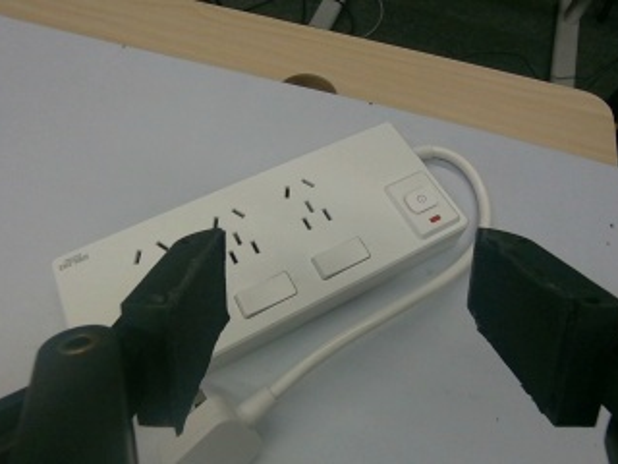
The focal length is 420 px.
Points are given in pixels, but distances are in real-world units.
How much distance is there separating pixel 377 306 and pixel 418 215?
0.06m

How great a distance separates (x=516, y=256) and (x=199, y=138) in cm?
24.7

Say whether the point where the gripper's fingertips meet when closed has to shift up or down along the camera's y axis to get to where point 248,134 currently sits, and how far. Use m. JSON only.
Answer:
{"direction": "up", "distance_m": 0.074}

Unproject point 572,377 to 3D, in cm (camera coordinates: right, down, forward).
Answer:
(4.4, 2.4, 7.0)

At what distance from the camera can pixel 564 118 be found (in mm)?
341

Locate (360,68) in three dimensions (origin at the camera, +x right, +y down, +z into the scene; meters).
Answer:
(0.044, -0.141, 0.361)

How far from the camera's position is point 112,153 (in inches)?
11.11

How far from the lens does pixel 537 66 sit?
122.4 centimetres

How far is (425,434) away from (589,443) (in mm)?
83

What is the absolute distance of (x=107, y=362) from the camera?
0.06 m

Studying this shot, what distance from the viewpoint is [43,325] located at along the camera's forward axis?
0.744 feet

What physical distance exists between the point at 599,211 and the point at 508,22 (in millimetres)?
1305

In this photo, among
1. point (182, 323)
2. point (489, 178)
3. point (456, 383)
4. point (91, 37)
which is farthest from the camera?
point (91, 37)

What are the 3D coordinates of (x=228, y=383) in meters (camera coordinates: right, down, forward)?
(-0.041, 0.078, 0.216)

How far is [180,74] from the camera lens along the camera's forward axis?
31.9 centimetres

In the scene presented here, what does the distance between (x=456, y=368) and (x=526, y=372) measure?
0.15 meters

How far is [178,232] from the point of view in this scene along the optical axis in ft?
0.75

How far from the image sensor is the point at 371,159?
254 millimetres

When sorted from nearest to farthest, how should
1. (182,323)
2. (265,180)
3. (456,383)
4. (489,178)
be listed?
(182,323), (456,383), (265,180), (489,178)

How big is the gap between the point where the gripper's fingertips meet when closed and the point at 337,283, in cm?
10.6

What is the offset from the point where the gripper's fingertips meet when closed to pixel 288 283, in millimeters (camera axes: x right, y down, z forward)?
(-19, 20, 103)

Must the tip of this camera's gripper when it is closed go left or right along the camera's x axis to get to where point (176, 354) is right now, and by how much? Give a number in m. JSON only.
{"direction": "left", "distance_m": 0.031}

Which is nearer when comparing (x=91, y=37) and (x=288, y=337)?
(x=288, y=337)

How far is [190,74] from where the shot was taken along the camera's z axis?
31.9 centimetres

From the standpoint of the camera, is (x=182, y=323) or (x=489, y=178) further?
(x=489, y=178)

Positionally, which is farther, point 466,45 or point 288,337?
point 466,45

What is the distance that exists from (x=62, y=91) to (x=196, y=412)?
0.26 meters
